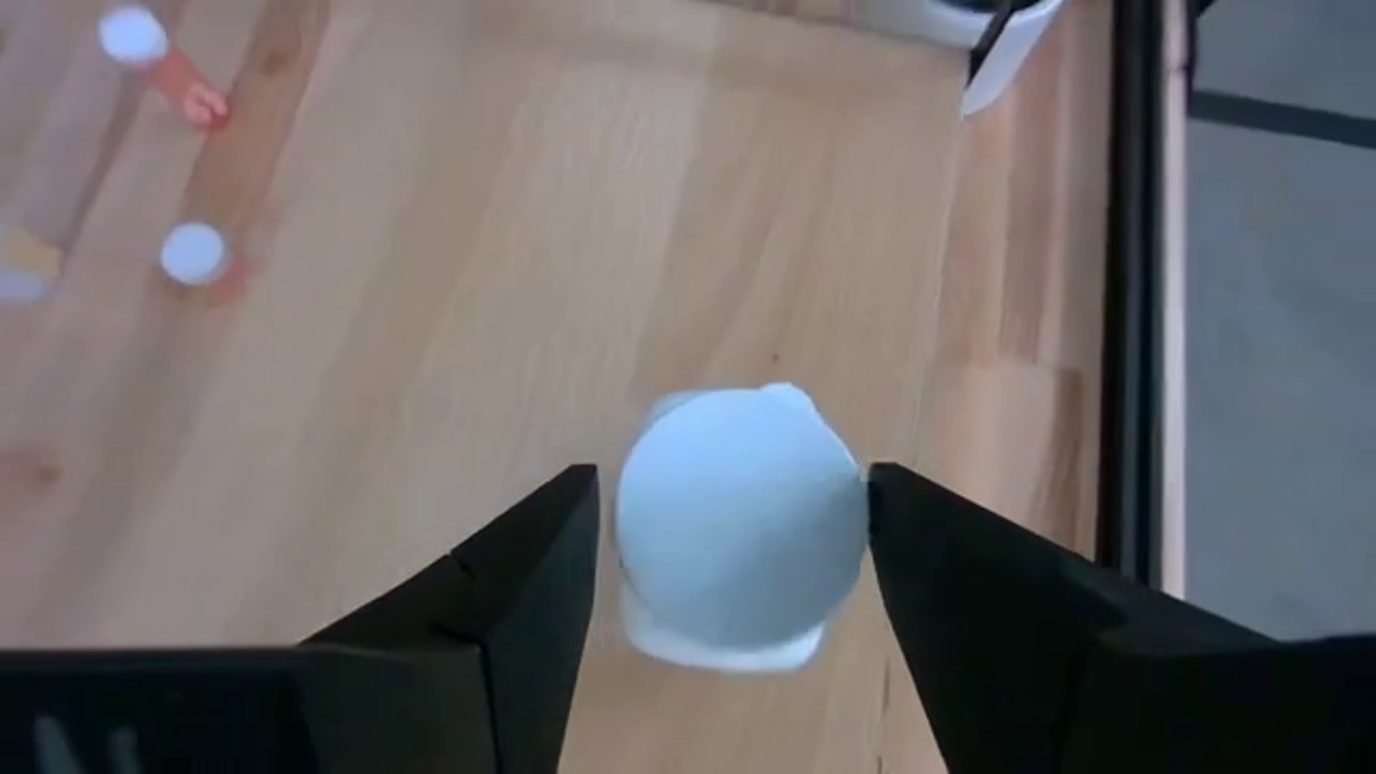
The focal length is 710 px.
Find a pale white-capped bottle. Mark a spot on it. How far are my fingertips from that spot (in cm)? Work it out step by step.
Where the fingertips would meet: pixel (753, 504), depth ~ 10.9 cm
Pale white-capped bottle: pixel (738, 523), depth ~ 10.3 cm
Forward = object depth - fingertip depth = 10.3 - 10.9 = -0.6 cm
Right of the fingertips ~ -0.3 cm
Down from the fingertips ~ 0.2 cm
Total distance = sqrt(forward**2 + right**2 + down**2) = sqrt((-0.6)**2 + (-0.3)**2 + 0.2**2) = 0.7 cm
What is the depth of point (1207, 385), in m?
1.06
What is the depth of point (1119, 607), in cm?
6.5
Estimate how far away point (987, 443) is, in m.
0.34
